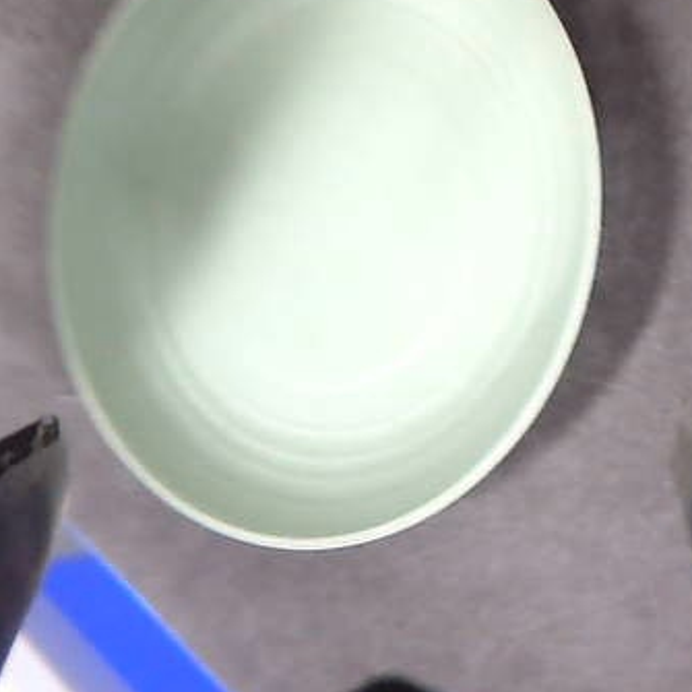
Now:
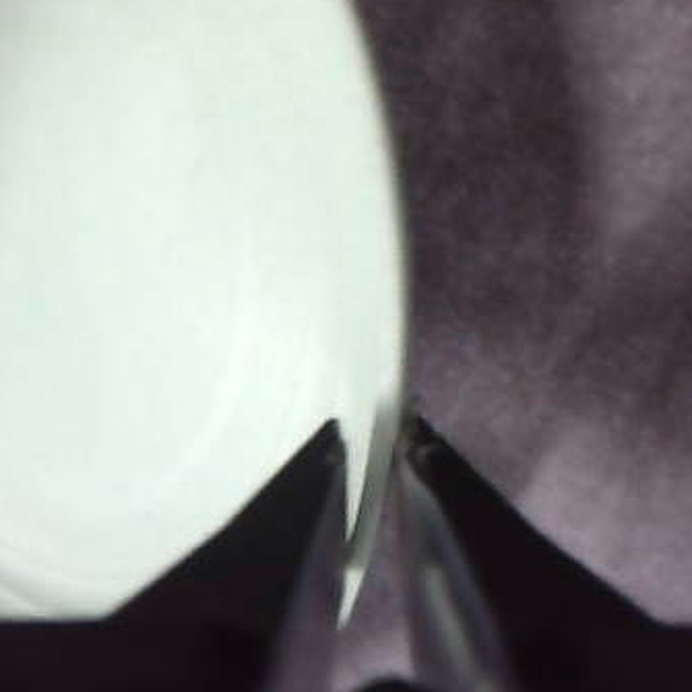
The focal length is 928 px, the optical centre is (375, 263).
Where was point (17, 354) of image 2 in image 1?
[285, 276]
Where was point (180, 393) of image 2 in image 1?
[401, 283]
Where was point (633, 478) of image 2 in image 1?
[682, 292]
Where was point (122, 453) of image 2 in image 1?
[356, 329]
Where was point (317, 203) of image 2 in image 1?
[498, 153]
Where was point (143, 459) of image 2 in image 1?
[371, 331]
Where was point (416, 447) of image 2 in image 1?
on the gripper
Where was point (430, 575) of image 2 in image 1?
on the gripper
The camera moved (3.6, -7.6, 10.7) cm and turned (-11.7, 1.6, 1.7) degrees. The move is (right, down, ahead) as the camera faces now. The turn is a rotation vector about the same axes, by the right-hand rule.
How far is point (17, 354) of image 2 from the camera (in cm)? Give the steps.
Match in image 1: (285, 276)
Lens distortion: small
Corrected for the turn = (285, 276) rotated by (11.7, -1.6, -1.7) degrees = (254, 87)
Disparity in y = 87 - 354 = -267 px
Pixels from centre = 87 - 263 = -176 px
Depth = (focal length × move down - pixels from centre × move ahead) / disparity = (928 × (-7.6) - (-176) × 10.7) / (-267) = (-7052.8 - (-1883.2)) / (-267) = -5169.6 / (-267) = 19.4 cm
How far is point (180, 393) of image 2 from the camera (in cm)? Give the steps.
Match in image 1: (401, 283)
Lens distortion: small
Corrected for the turn = (401, 283) rotated by (11.7, -1.6, -1.7) degrees = (373, 91)
Disparity in y = 91 - 393 = -302 px
Pixels from centre = 91 - 263 = -172 px
Depth = (focal length × move down - pixels from centre × move ahead) / disparity = (928 × (-7.6) - (-172) × 10.7) / (-302) = (-7052.8 - (-1840.4)) / (-302) = -5212.4 / (-302) = 17.3 cm
